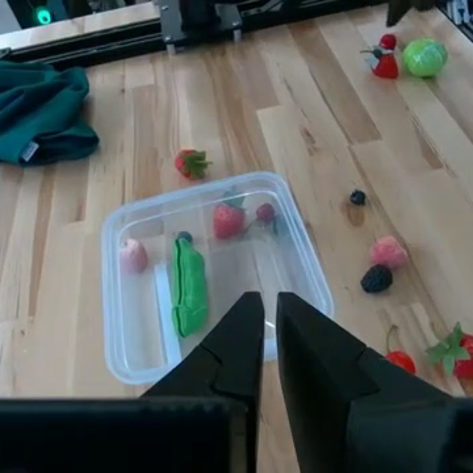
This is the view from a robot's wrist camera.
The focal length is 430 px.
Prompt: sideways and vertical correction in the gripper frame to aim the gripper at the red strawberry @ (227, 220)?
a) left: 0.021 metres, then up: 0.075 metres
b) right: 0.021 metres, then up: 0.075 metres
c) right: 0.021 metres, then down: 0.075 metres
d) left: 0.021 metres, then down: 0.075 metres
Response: d

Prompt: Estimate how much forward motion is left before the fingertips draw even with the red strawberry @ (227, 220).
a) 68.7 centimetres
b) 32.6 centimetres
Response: b

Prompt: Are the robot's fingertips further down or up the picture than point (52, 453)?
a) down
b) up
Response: b

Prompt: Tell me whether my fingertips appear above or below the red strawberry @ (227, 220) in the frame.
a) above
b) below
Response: b

